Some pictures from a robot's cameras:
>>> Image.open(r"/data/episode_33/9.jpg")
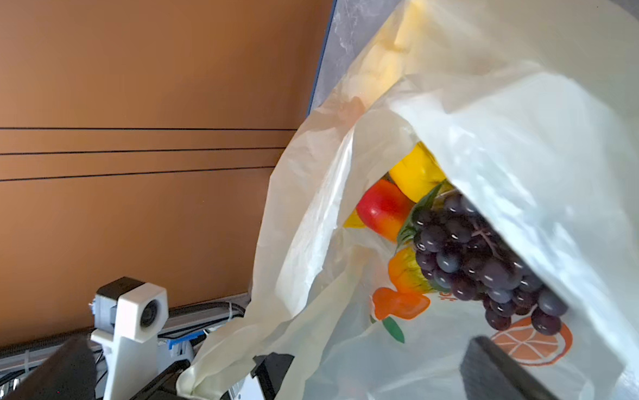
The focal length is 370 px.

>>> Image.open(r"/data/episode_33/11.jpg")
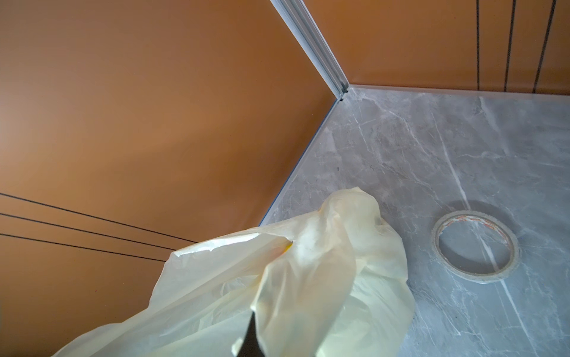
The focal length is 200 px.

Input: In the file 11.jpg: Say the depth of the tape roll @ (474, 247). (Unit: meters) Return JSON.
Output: {"value_m": 0.300}
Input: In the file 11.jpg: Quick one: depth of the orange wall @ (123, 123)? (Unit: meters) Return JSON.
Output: {"value_m": 0.406}
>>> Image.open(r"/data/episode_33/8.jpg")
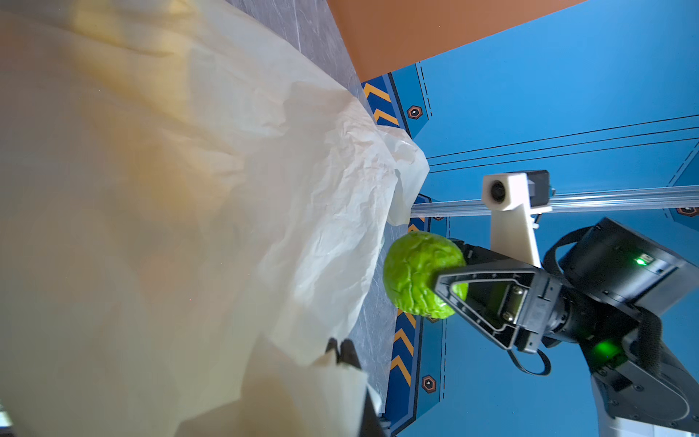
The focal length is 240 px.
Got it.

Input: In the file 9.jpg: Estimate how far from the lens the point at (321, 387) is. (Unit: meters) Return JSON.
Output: {"value_m": 0.306}
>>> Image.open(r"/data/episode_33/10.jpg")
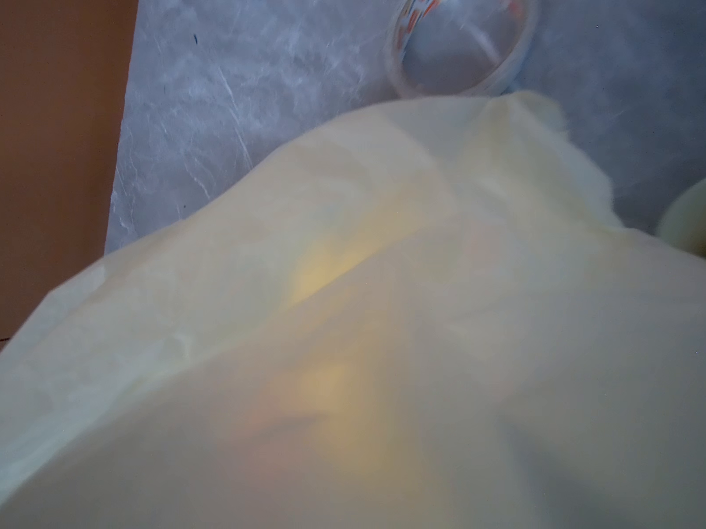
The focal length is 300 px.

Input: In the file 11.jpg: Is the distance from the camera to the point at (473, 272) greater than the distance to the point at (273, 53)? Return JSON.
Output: {"value": false}
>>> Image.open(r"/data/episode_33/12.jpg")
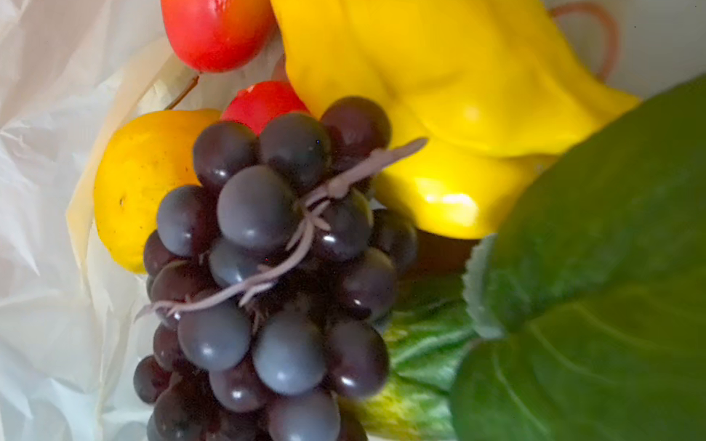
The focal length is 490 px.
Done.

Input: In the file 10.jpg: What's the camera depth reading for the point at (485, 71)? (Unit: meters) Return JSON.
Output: {"value_m": 0.211}
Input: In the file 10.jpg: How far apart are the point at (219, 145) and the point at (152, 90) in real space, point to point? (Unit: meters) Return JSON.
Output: {"value_m": 0.137}
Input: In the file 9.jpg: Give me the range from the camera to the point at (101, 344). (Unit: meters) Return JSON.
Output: {"value_m": 0.276}
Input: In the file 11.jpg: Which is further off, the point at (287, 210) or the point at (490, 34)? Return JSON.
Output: {"value": "point at (287, 210)"}
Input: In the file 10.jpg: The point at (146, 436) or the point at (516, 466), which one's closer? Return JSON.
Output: {"value": "point at (516, 466)"}
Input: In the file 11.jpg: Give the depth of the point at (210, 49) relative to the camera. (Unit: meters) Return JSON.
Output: {"value_m": 0.443}
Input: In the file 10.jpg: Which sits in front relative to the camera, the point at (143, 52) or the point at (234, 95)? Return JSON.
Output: {"value": "point at (234, 95)"}
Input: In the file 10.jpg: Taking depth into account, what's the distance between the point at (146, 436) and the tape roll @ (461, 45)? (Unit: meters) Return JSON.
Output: {"value_m": 0.326}
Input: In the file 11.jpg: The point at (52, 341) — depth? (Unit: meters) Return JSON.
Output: {"value_m": 0.475}
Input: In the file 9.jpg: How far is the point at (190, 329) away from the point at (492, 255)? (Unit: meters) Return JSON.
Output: {"value_m": 0.647}
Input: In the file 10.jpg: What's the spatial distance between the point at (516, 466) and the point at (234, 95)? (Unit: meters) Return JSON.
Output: {"value_m": 0.344}
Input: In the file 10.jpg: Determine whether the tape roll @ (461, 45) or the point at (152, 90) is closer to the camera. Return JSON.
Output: {"value": "tape roll @ (461, 45)"}
